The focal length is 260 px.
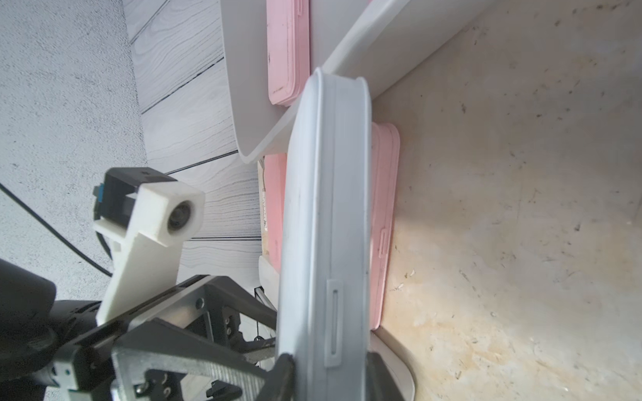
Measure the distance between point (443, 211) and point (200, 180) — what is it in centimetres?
57.4

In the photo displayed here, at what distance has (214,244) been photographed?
2.150ft

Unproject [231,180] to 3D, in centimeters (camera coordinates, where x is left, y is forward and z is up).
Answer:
(22.0, 65.5, 4.4)

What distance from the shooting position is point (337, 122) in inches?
3.79

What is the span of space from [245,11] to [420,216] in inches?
15.06

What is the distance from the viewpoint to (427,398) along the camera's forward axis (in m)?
0.217

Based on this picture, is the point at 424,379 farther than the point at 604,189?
Yes

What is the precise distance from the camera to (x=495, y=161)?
15.7 centimetres

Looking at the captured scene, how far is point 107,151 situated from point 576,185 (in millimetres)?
702

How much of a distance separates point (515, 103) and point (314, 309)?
0.508ft

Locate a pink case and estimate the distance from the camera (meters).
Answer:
(384, 226), 0.227 meters

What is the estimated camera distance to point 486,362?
0.560 ft

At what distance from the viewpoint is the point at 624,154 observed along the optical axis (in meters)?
0.110

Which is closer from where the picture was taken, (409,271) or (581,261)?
(581,261)

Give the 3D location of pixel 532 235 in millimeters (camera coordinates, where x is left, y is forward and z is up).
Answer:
(-121, 142, -18)

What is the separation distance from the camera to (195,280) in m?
0.193

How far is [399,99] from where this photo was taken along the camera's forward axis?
22.0cm

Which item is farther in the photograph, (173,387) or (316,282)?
(173,387)
